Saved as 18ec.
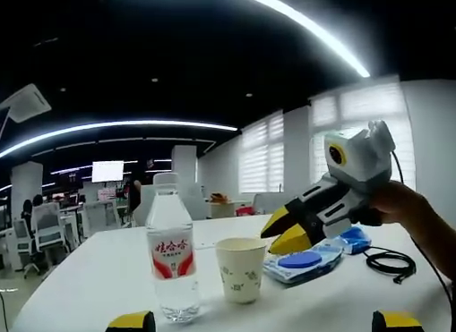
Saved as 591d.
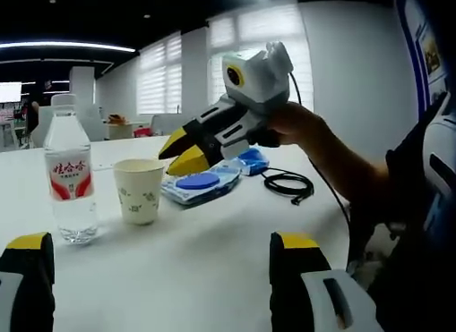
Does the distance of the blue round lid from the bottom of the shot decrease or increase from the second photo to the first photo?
decrease

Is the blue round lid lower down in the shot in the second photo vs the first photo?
no

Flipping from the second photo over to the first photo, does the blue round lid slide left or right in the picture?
right

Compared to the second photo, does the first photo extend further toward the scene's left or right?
left

